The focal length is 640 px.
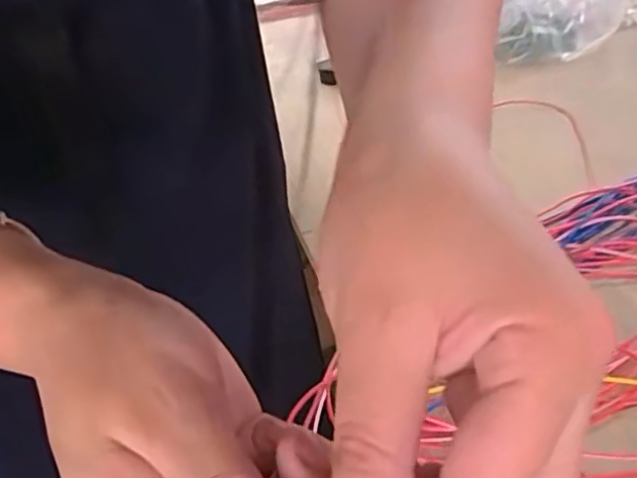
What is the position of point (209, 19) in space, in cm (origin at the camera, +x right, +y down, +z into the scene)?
(-6.8, -13.7, 45.5)

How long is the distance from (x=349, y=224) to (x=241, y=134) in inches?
13.43

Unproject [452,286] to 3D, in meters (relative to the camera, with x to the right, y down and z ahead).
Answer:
(0.031, 0.011, 0.146)

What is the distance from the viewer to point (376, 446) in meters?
0.139

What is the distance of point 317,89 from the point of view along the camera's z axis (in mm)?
841

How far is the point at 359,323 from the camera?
15.0cm

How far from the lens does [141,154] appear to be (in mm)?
422

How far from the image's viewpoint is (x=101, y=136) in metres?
0.396

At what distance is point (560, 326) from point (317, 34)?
0.753 m

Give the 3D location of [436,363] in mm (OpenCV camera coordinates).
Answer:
(28, 30, 147)

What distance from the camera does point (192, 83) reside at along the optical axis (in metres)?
0.455

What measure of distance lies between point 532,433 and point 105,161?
0.330 m

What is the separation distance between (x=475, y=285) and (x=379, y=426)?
3.9cm

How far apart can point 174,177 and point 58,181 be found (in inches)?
3.16

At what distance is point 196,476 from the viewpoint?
18.1cm

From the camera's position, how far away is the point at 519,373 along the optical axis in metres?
0.133

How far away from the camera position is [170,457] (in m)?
0.184

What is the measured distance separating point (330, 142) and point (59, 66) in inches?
19.64
